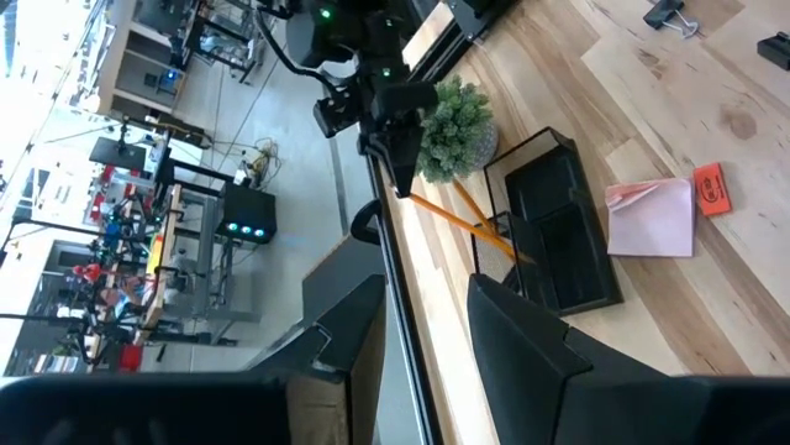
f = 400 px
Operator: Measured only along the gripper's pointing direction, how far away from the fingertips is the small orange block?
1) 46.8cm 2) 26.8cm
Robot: 2
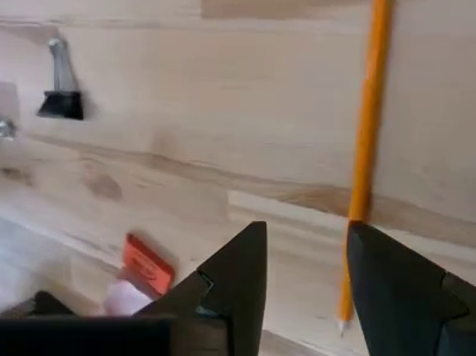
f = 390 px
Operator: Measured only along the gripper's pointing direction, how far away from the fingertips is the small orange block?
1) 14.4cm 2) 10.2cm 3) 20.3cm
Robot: 1
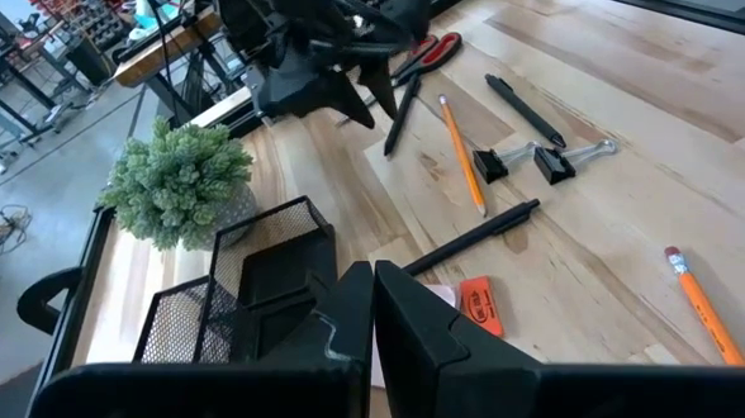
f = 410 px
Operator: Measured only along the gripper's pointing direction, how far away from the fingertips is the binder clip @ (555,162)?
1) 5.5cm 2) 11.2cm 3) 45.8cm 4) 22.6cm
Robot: 4
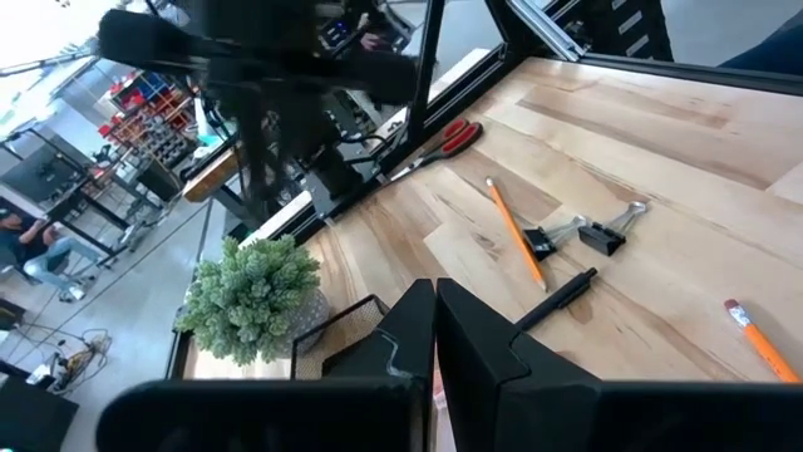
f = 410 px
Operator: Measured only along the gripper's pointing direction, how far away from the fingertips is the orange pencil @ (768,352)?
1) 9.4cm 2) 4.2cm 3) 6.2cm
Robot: 1
